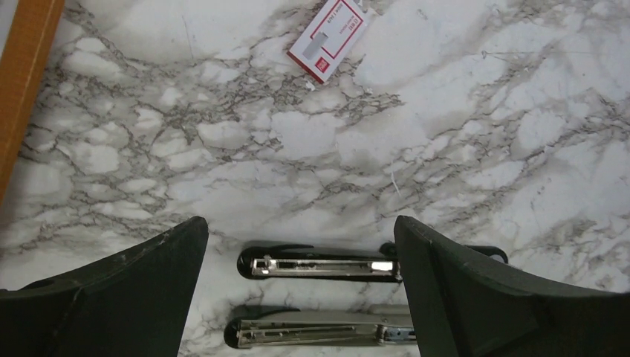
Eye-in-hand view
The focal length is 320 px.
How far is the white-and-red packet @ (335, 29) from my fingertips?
18.9 cm.
